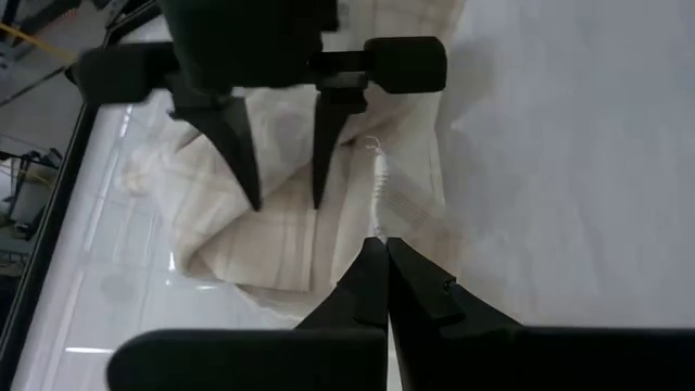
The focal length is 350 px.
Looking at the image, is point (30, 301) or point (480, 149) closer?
point (480, 149)

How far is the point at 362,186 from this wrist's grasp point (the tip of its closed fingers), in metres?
0.15

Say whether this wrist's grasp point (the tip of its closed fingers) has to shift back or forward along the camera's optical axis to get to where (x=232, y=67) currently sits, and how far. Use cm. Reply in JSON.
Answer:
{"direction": "forward", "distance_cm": 2.4}

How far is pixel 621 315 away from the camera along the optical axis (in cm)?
18.0

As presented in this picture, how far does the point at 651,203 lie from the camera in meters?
0.19

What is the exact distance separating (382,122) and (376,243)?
0.18 m

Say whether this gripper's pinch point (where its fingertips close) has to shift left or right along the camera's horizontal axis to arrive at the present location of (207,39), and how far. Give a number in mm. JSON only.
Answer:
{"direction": "left", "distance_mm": 61}

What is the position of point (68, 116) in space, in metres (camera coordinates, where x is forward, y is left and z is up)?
(2.793, 2.259, 0.669)

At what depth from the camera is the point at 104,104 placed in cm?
18.7

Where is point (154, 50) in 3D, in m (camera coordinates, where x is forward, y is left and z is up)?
(0.188, 0.105, 0.081)

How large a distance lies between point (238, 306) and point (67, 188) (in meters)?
0.40

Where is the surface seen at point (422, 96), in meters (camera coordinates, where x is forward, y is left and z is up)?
(0.270, -0.056, 0.080)

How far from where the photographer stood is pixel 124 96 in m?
0.18

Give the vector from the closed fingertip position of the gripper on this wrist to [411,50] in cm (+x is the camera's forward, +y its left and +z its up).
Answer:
(7.1, -2.1, 9.6)

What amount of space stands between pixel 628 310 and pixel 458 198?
109 millimetres

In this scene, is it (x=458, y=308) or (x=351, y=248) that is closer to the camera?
(x=458, y=308)

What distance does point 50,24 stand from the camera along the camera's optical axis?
12.530 feet

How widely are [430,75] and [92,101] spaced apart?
180 mm

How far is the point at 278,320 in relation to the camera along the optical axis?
10.70 inches

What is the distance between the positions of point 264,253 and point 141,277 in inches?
7.95

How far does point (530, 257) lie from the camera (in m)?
0.21

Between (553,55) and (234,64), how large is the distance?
220 mm

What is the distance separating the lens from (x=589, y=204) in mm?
203

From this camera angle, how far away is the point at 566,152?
0.22 m

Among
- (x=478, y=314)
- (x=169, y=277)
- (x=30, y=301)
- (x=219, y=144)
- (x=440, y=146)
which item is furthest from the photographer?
(x=30, y=301)

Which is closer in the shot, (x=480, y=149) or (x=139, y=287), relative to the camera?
(x=480, y=149)

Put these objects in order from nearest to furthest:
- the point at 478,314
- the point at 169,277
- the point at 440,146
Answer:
the point at 478,314 < the point at 440,146 < the point at 169,277
